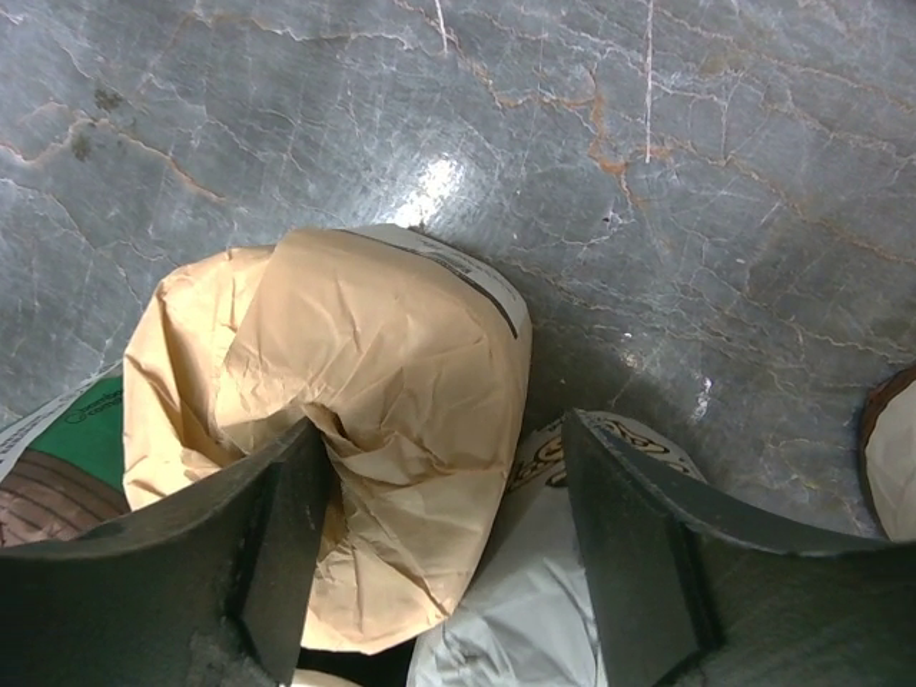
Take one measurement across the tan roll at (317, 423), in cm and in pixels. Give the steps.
Physical span ≈ 10.1 cm
Edge pixels: (123, 355), (502, 489)
Span in pixels = √((502 − 123)² + (489 − 355)²) = 402 px
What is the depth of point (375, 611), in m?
0.134
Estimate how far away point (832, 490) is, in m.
0.222
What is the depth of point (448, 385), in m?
0.122
